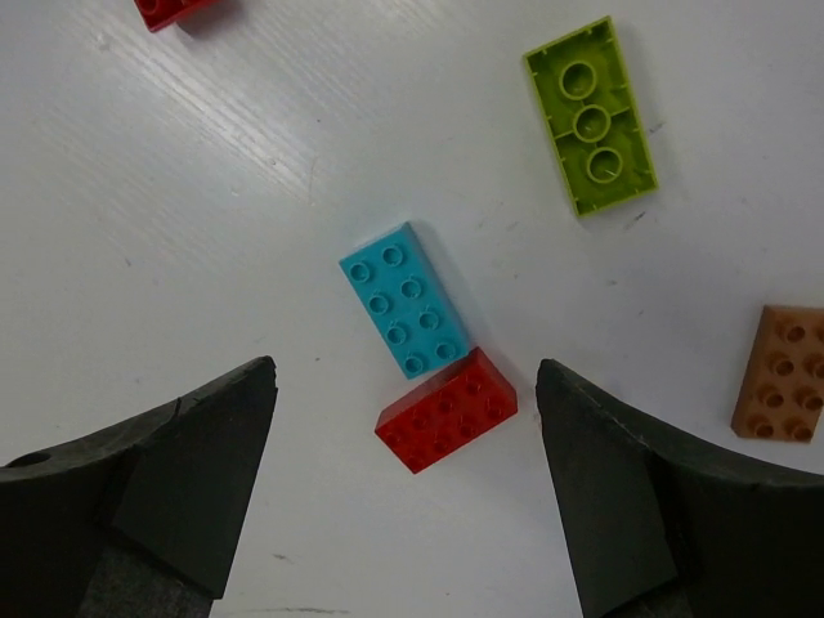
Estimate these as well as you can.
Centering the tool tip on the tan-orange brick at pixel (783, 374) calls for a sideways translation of 162 mm right.
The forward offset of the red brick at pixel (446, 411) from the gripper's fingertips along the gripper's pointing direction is 33 mm.
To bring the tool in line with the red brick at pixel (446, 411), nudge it right.
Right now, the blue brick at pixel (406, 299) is 72 mm from the gripper tips.
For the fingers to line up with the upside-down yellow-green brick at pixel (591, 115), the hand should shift 68 mm right.
